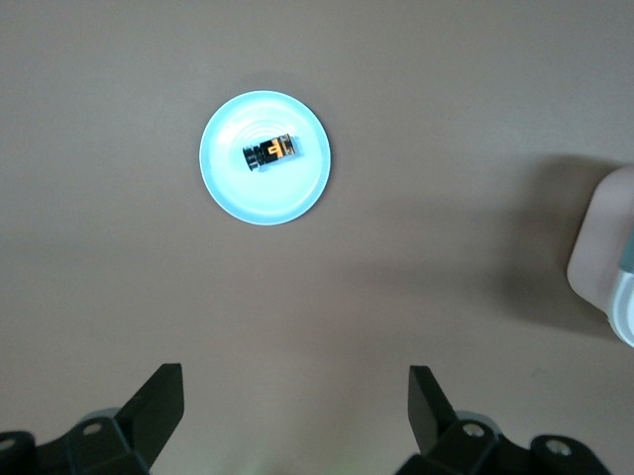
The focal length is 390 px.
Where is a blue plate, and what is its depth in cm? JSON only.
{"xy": [273, 193], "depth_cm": 56.1}
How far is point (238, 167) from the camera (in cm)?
55.3
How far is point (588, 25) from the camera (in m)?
0.504
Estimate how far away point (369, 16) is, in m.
0.511
